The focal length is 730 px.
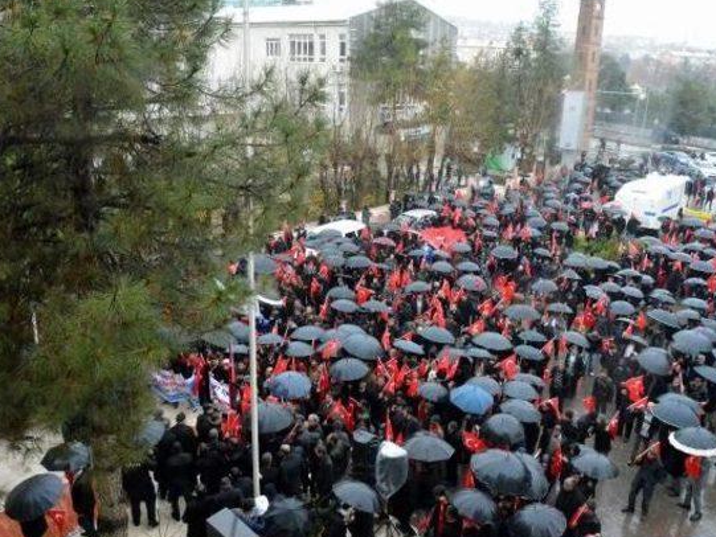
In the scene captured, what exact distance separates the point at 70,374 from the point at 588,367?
37.4 ft

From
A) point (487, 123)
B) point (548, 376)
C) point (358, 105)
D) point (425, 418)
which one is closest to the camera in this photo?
point (425, 418)

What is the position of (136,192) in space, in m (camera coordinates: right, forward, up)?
(-1.88, 6.25, 0.65)

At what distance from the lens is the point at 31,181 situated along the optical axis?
603 centimetres

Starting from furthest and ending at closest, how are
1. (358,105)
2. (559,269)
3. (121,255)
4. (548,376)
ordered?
(358,105) > (559,269) > (548,376) > (121,255)

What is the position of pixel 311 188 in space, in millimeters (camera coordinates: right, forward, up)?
(-454, 7188, 786)

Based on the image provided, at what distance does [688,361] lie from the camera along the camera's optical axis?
13491 millimetres

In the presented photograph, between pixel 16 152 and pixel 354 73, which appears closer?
pixel 16 152

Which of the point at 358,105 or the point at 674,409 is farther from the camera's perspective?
the point at 358,105

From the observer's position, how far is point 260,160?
689 cm

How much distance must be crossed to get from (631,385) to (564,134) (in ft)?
117

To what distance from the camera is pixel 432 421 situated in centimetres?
1014

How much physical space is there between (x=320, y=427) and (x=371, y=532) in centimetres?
222

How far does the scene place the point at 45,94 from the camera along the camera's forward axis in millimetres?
5546

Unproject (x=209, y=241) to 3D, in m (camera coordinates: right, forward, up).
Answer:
(-1.38, 6.85, 0.25)

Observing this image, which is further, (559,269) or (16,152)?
(559,269)

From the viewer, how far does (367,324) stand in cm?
1460

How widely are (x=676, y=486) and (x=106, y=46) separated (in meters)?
9.85

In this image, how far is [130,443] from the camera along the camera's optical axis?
6.47 metres

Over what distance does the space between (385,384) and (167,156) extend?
21.2 ft

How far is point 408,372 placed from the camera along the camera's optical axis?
1207cm

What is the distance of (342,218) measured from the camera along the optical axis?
2579 cm

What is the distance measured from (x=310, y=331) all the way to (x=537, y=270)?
8770mm
